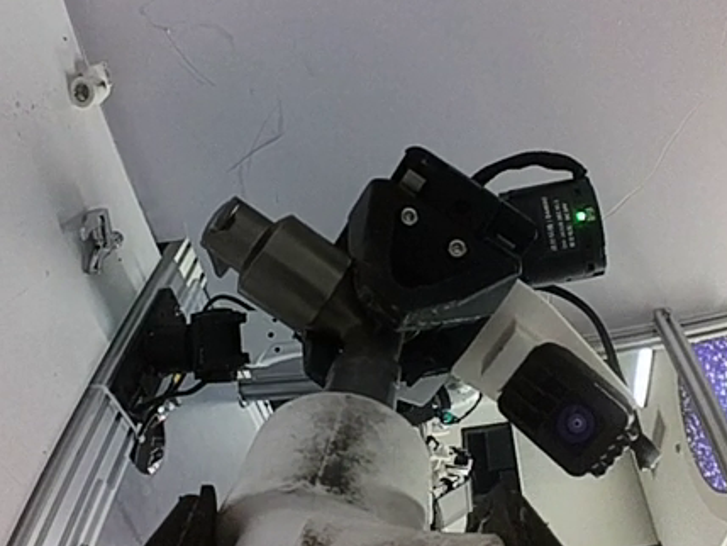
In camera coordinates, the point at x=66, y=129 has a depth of 60.2 cm.
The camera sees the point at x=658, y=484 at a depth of 433.2 cm.
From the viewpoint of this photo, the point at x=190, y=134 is 73.2 cm away.
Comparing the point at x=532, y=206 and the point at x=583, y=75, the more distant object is the point at x=583, y=75.
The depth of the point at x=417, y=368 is 21.6 cm.
